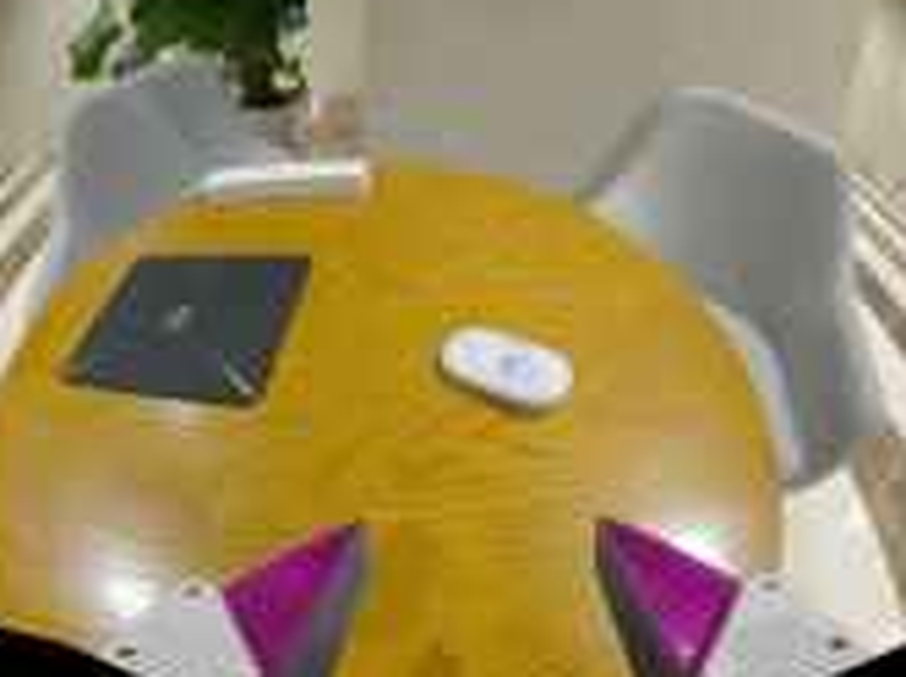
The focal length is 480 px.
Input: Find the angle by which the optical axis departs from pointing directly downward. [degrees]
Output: 45°
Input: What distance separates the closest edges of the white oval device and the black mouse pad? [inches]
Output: 5.8 inches
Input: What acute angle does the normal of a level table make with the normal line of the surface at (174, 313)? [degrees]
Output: 0°
